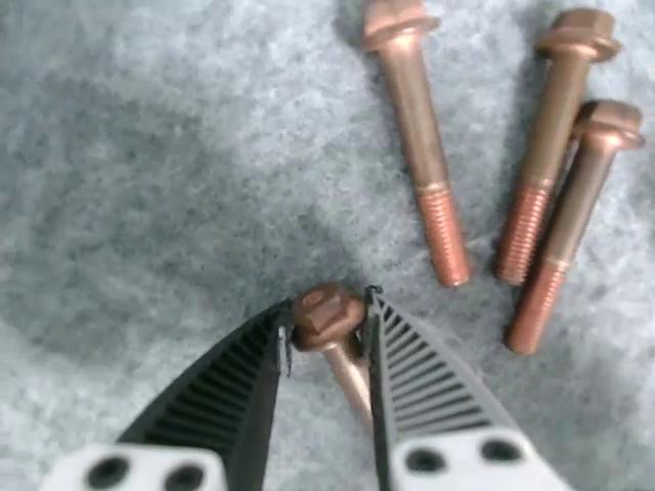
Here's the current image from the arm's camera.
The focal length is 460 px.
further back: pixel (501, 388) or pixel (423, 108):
pixel (501, 388)
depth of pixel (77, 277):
111 millimetres
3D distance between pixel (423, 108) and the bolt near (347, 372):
71 millimetres
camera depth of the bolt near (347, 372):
116 millimetres
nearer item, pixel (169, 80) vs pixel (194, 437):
pixel (194, 437)
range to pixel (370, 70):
126 millimetres
